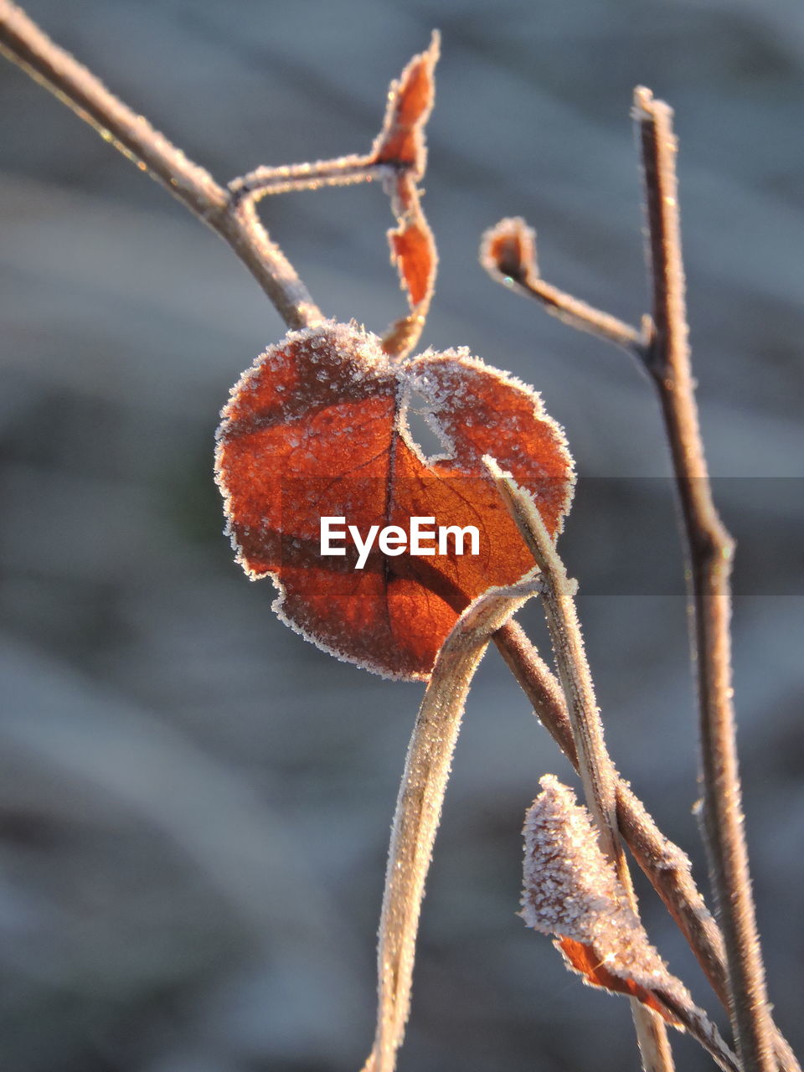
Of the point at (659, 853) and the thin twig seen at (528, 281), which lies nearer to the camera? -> The thin twig seen at (528, 281)
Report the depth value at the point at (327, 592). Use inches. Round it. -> 5 inches
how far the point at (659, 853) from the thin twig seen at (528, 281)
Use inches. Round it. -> 3 inches
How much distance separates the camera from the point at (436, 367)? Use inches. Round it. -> 5 inches
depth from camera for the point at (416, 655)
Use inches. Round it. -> 5 inches
